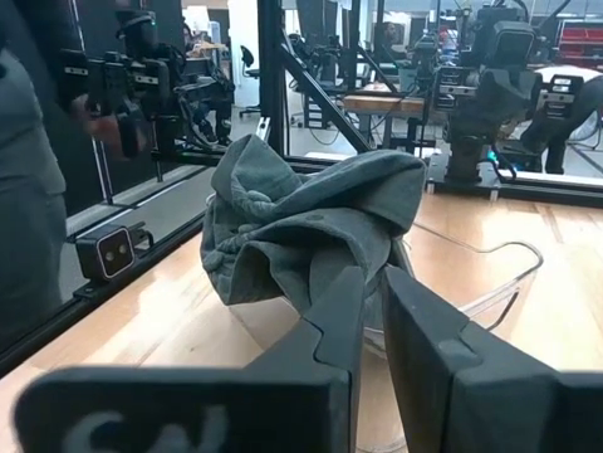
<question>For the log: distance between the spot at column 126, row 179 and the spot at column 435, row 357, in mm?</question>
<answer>~3807 mm</answer>
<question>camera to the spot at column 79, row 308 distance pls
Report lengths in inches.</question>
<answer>~15.8 in</answer>
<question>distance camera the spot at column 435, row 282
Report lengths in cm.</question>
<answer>~46.5 cm</answer>
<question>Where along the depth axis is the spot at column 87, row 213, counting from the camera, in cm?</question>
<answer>~322.0 cm</answer>
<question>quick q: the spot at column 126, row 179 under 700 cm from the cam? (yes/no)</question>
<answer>yes</answer>
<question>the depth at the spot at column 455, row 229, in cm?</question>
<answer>~60.5 cm</answer>
